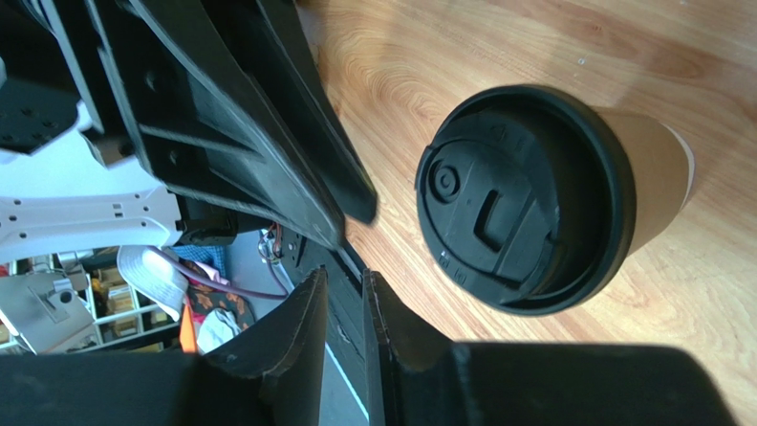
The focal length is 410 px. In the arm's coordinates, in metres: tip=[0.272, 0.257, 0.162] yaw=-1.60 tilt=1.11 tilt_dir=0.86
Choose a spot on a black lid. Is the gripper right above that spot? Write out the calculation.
Black lid: at (526, 187)
Going straight down, the gripper lands at: (445, 250)
Gap right in the picture ~ 0.036 m
Gap up in the picture ~ 0.033 m
Picture right, in the arm's axes = (cos(yaw), sin(yaw)) = (cos(-1.60), sin(-1.60)) = (-0.029, -1.000)
Picture up, in the arm's axes = (-sin(yaw), cos(yaw)) = (1.000, -0.029)
Move = gap right * picture right + gap up * picture up = 0.036 * (-0.029, -1.000) + 0.033 * (1.000, -0.029) = (0.032, -0.037) m
Target = tip + move = (0.272, 0.257) + (0.032, -0.037) = (0.304, 0.220) m
Length of the move = sqrt(0.032**2 + (-0.037)**2) = 0.049 m
Lined up (within 0.02 m)? 0.049 >= 0.02, so no
